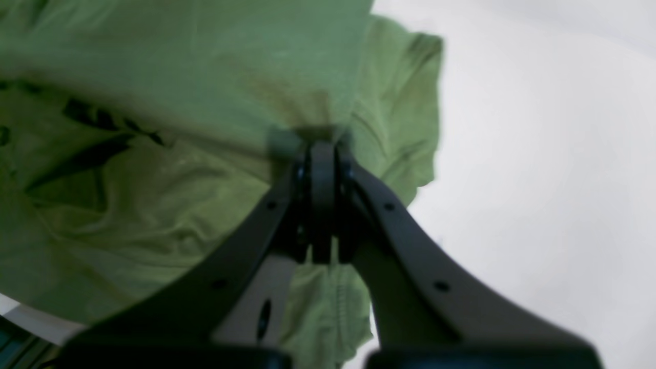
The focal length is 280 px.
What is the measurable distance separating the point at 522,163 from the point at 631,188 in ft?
0.298

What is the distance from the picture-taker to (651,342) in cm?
25.2

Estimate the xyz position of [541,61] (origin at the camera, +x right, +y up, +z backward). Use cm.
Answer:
(13.1, 7.6, -17.1)

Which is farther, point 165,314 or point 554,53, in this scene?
point 554,53

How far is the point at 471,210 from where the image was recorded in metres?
0.202

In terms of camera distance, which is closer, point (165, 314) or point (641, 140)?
point (165, 314)

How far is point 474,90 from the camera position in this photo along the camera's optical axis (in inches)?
6.91

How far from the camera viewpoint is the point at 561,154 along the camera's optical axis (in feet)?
0.628

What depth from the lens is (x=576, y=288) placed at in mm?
229

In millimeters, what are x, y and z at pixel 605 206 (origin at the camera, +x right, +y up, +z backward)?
(205, -16, -206)

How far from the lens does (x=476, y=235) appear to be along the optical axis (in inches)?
8.23

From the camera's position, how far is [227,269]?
62 mm

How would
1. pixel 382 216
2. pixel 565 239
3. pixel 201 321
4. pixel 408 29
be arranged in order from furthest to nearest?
pixel 565 239 → pixel 408 29 → pixel 382 216 → pixel 201 321

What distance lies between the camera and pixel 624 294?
0.762ft

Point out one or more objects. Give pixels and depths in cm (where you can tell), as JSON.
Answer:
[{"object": "creased t-shirt", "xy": [154, 77]}, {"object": "table", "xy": [538, 154], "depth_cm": 19.1}]

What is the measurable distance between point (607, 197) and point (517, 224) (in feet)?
0.220

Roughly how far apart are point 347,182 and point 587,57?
19.0 centimetres

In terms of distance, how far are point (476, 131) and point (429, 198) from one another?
0.174 feet
